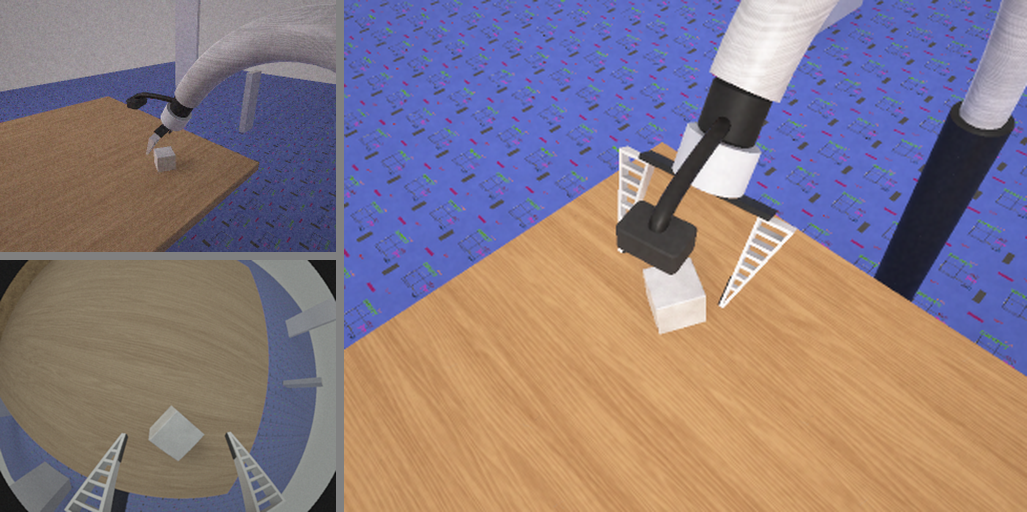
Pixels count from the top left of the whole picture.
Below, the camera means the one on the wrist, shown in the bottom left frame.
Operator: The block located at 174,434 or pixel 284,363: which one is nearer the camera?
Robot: The block located at 174,434
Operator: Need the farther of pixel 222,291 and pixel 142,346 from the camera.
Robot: Pixel 222,291
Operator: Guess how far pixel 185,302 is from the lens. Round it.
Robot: 21 cm
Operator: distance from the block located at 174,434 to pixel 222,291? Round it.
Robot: 36 cm
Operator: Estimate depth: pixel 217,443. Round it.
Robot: 20 cm
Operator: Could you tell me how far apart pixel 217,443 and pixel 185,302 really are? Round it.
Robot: 31 cm
